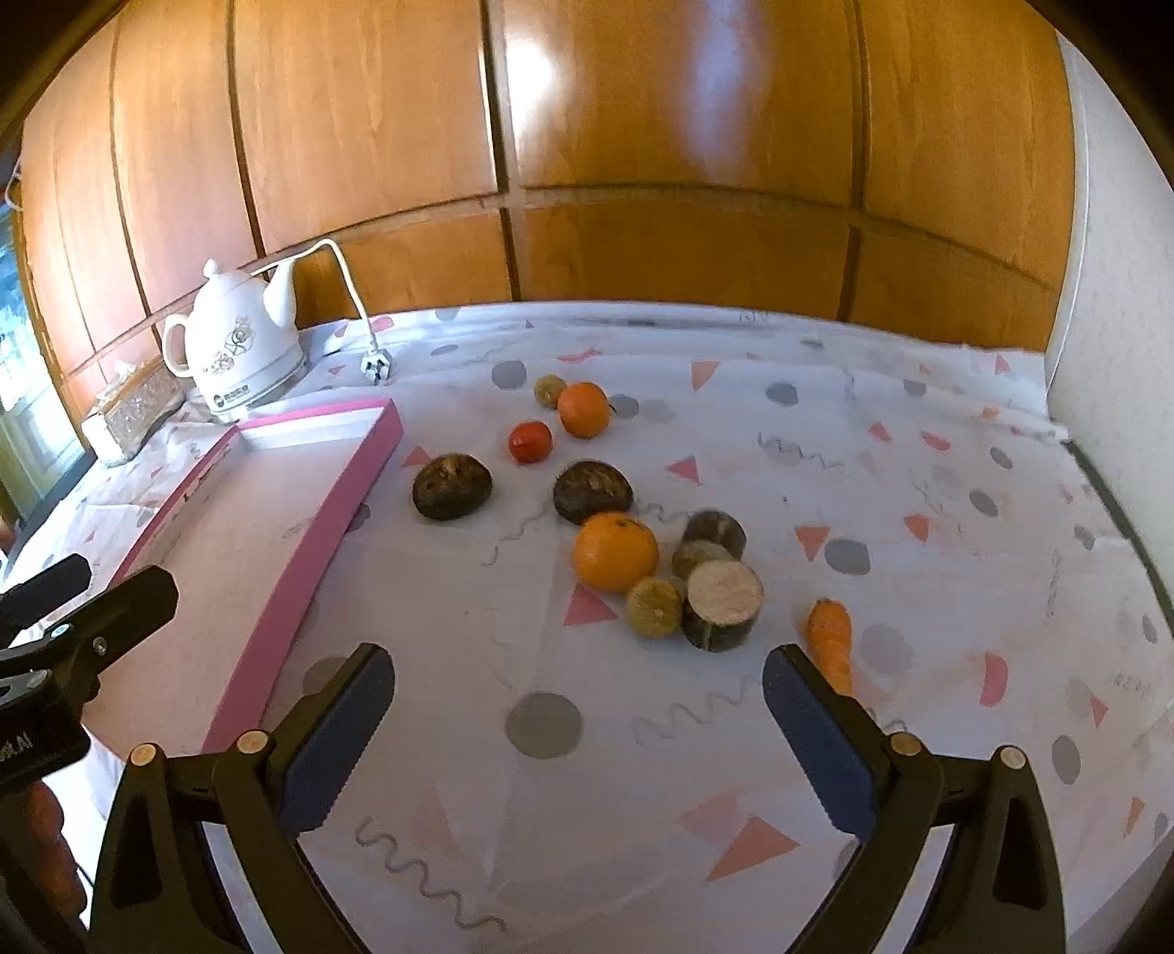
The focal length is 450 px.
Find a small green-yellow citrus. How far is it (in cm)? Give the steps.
Position in the image: (654, 606)
Endpoints: (649, 639), (657, 577)
Size in the image = sqrt((657 - 649)^2 + (639 - 577)^2) = 63 px
Actual size: about 2.7 cm
Depth = focal length * actual size / size in the image = 450 * 2.7 / 63 = 19.3 cm
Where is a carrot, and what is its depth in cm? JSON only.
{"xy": [831, 641], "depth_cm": 17.0}
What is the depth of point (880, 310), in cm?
40.6
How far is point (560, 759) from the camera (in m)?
0.154
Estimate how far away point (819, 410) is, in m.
0.327
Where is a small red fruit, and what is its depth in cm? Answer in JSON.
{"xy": [530, 442], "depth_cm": 28.9}
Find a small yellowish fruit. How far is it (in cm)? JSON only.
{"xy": [549, 390], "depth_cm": 34.1}
